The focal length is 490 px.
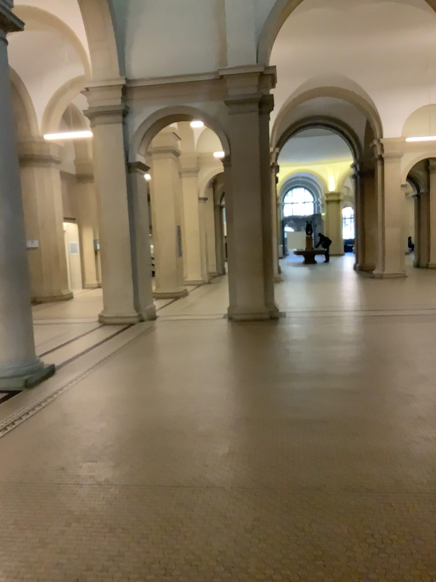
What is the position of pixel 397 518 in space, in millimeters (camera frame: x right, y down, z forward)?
(986, 1276, 2658)

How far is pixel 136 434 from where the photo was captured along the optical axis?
12.9 feet

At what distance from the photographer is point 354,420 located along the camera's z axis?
4055 millimetres

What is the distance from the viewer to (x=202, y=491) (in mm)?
3016

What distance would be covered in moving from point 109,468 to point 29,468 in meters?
0.57

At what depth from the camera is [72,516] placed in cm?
280

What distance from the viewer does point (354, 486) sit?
3000 millimetres

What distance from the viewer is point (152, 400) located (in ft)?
15.5

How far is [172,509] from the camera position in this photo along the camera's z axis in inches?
111

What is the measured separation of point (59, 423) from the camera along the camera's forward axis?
424 cm

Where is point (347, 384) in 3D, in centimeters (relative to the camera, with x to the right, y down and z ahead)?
(133, 101, 495)

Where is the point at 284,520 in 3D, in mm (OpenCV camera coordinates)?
(367, 1296, 2674)

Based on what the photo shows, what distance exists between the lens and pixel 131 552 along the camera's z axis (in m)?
2.46

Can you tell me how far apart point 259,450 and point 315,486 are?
627mm
